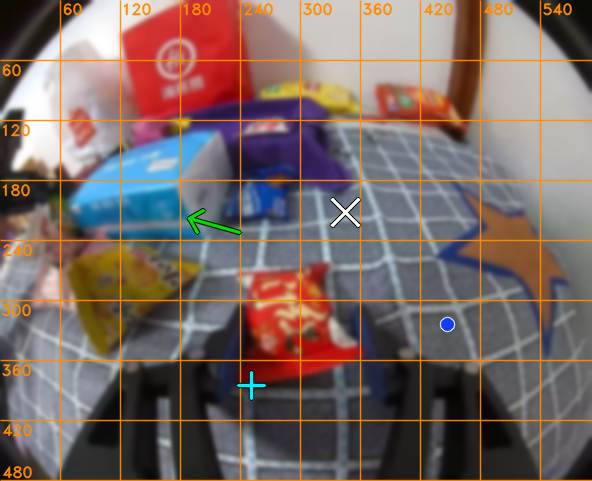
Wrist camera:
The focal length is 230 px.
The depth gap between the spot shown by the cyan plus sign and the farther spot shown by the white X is 78 millimetres.
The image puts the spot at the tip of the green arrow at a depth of 141 millimetres.
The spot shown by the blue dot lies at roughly 104 millimetres from the camera.
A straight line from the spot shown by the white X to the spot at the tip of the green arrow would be 114 millimetres long.
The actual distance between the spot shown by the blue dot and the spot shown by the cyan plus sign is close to 108 millimetres.
